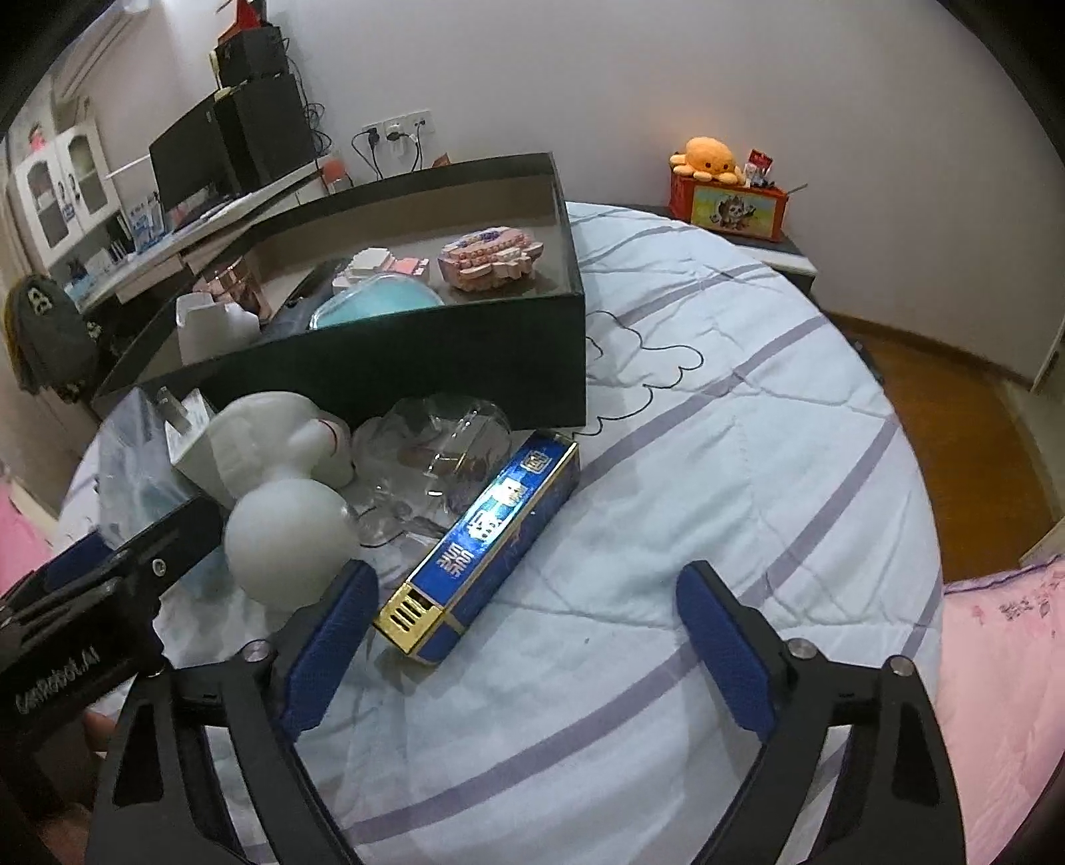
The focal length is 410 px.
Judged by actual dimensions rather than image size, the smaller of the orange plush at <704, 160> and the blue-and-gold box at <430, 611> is the blue-and-gold box.
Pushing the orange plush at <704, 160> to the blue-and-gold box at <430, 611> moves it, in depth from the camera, closer
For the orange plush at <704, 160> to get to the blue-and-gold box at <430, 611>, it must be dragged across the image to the left.
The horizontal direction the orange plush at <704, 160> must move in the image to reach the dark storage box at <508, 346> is left.
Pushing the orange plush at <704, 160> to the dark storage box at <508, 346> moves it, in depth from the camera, closer
